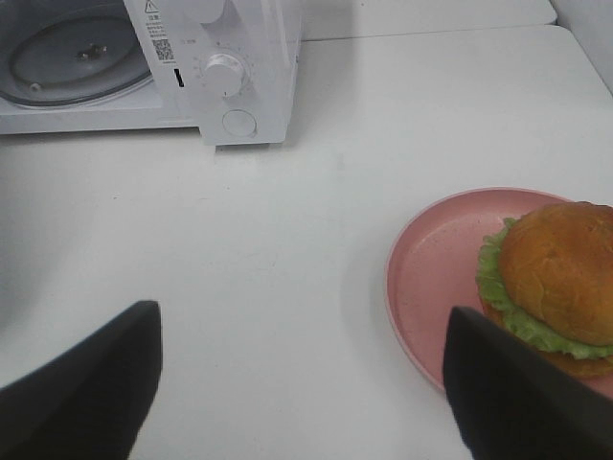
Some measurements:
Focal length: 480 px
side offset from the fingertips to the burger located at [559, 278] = 15.5 centimetres to the right.
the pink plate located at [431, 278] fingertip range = 29.4 centimetres.
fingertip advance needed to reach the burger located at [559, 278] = 15.4 centimetres.
